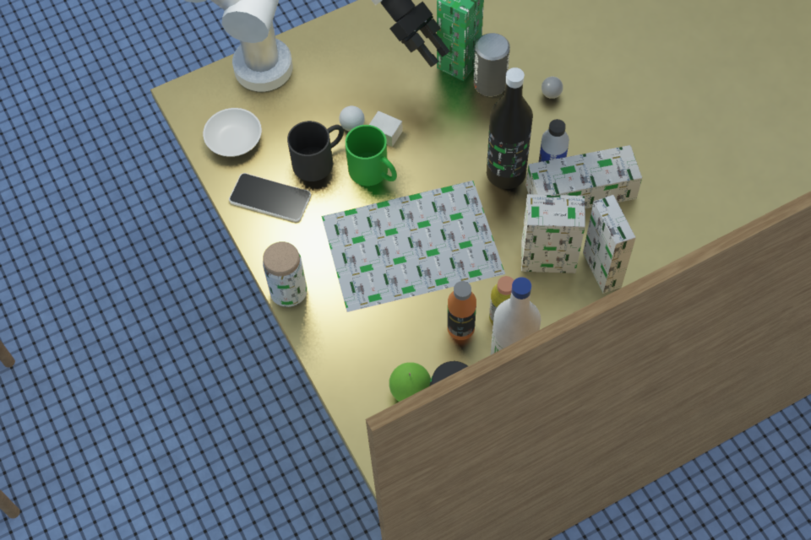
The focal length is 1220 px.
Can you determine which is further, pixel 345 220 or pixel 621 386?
pixel 345 220

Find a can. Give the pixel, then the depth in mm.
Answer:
[491, 64], 2325 mm

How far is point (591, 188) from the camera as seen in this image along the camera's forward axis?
7.316ft

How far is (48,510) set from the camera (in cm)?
277.5

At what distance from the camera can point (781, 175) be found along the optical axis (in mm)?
2317

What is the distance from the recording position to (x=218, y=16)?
3454 mm

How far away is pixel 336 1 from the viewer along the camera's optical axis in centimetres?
347.1

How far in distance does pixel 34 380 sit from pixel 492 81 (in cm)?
135.2

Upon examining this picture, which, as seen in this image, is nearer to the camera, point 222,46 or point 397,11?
point 397,11

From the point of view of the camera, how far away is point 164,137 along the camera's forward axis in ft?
10.694

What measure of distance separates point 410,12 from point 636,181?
0.525 meters

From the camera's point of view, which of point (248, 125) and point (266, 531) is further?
point (266, 531)

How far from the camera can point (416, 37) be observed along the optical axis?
2.291 m

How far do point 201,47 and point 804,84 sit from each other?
5.559 ft

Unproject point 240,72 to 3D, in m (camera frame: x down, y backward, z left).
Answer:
(-0.390, -2.417, 0.326)

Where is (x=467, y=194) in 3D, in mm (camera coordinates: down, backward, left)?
(-143, -2311, -117)

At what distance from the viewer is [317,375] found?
214.0 centimetres

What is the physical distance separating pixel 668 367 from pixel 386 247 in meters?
0.554

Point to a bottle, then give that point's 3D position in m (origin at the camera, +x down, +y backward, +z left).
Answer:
[461,311], at (0.071, -2.072, -0.095)
